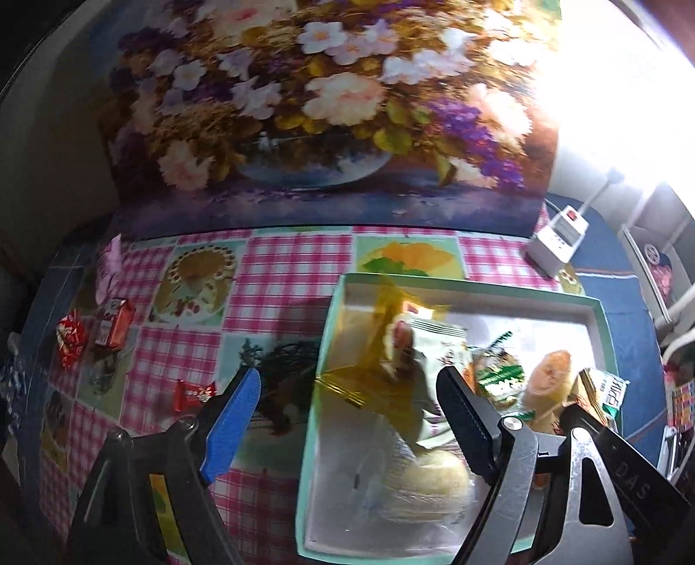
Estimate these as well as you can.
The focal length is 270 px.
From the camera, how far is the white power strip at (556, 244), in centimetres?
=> 23.6 cm
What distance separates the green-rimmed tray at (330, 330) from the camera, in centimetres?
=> 21.0 cm
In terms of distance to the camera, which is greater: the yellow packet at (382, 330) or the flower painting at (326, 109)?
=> the flower painting
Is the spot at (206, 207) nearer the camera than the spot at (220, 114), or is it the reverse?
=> the spot at (220, 114)
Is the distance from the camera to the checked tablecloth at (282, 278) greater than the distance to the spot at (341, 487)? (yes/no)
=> yes
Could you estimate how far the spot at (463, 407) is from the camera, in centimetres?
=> 8.3 cm
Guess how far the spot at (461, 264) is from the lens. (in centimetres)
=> 26.5 cm
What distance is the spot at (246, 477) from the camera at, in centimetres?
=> 17.1 cm
